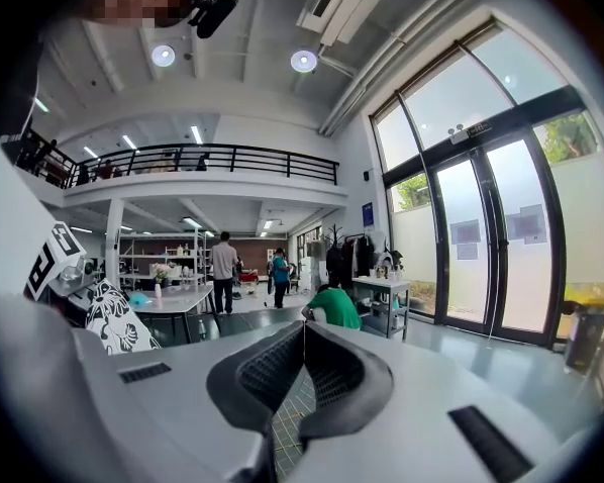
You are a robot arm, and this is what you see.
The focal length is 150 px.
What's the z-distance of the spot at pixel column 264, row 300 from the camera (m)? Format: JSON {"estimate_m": 4.20}
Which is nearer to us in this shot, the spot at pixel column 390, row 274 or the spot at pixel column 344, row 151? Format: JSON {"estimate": "spot at pixel column 390, row 274"}
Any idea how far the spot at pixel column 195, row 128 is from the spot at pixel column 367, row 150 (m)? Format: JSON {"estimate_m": 5.33}
